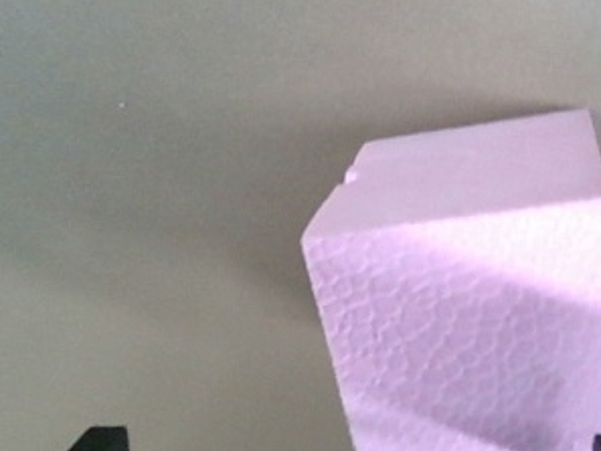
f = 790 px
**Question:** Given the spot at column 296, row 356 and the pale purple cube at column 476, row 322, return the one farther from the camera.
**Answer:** The spot at column 296, row 356

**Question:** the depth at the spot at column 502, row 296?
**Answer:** 141 millimeters

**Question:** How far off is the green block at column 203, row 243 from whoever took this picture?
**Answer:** Not in view

